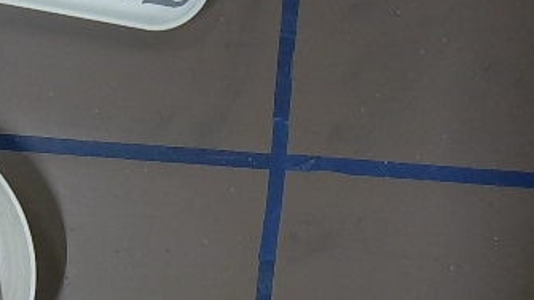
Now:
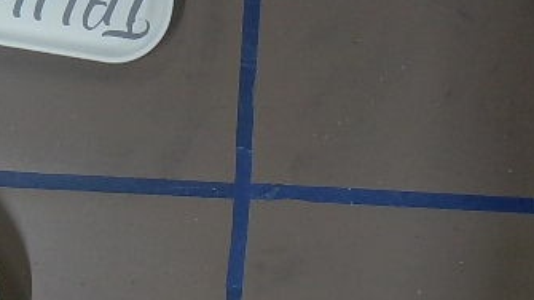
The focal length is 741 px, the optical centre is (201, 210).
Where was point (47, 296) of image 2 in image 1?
[81, 262]
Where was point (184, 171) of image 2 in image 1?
[220, 141]
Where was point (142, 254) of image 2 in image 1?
[177, 223]
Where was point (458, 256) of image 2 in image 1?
[492, 232]
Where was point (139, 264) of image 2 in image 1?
[173, 232]
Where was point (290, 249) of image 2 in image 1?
[325, 221]
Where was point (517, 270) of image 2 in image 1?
out of view
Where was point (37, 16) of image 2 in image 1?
out of view
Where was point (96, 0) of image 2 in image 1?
out of view
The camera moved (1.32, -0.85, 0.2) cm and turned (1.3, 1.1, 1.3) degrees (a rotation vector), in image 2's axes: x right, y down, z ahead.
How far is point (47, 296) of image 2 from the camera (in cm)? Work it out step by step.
Same point in image 1: (81, 262)
Lens distortion: small
With the camera's turn undone = (81, 262) rotated by (-1.3, -1.1, -1.3) degrees = (68, 282)
Shift in x = 68 - 47 = 21 px
Pixels from centre = 68 - 201 = -133 px
Depth = (focal length * move right - pixels from centre * move ahead) / shift = (741 * 1.32 - (-133) * 0.2) / 21 = (978.12 - (-26.6)) / 21 = 1004.72 / 21 = 47.8 cm
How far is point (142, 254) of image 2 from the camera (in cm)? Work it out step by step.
Same point in image 1: (177, 223)
Lens distortion: small
With the camera's turn undone = (177, 223) rotated by (-1.3, -1.1, -1.3) degrees = (163, 241)
Shift in x = 163 - 142 = 21 px
Pixels from centre = 163 - 201 = -38 px
Depth = (focal length * move right - pixels from centre * move ahead) / shift = (741 * 1.32 - (-38) * 0.2) / 21 = (978.12 - (-7.6)) / 21 = 985.72 / 21 = 46.9 cm
